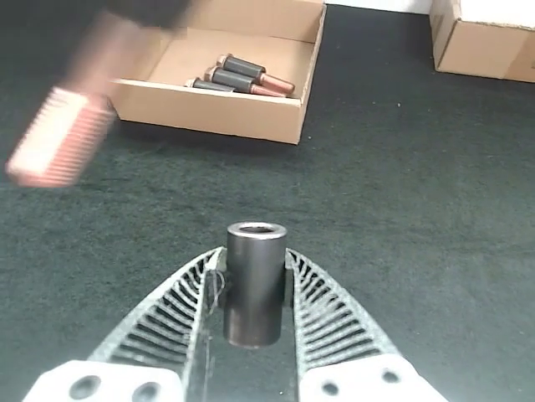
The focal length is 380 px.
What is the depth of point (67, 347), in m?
0.210
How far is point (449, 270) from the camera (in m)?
0.237
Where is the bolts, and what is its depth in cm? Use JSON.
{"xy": [243, 76], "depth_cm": 33.7}
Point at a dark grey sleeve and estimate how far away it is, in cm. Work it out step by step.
Location: (256, 280)
Opposite edges: (246, 347), (261, 222)
Span in pixels = √((261 − 246)² + (347 − 222)²) = 126 px
Physical span ≈ 4.2 cm
Depth = focal length × physical span / span in pixels = 380 × 4.2 / 126 = 12.7 cm
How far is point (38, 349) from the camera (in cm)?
20.9
